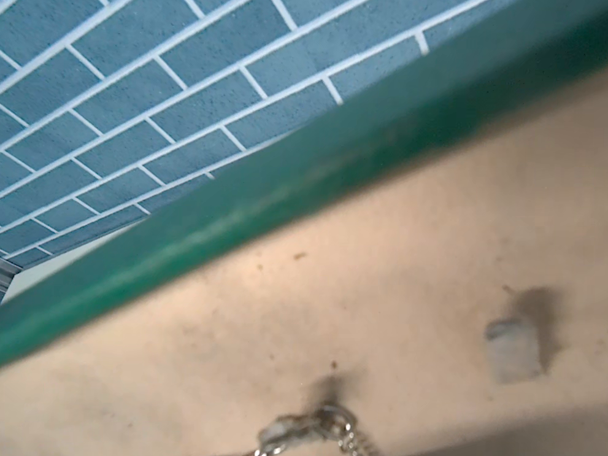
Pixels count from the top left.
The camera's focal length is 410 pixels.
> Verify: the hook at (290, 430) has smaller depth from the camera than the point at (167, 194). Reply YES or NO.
YES.
